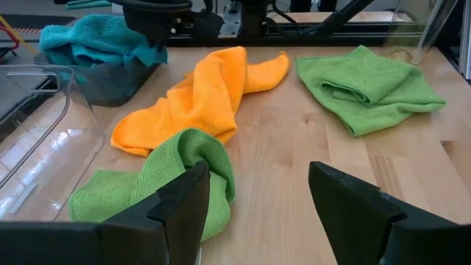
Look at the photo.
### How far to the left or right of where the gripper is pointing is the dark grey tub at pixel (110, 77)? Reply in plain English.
Taken left-right from the claw, the dark grey tub at pixel (110, 77) is located 8.1 in to the left.

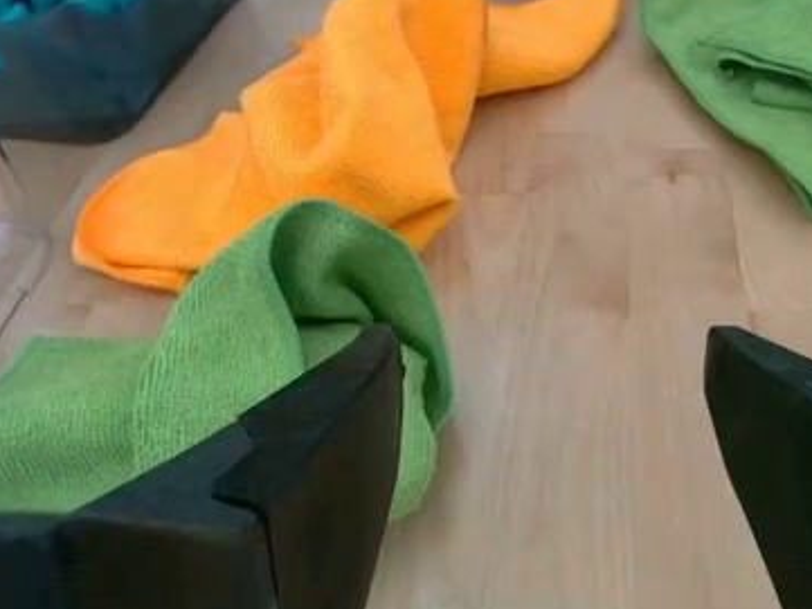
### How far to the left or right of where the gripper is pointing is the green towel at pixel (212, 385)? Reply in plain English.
Taken left-right from the claw, the green towel at pixel (212, 385) is located 3.8 in to the left.

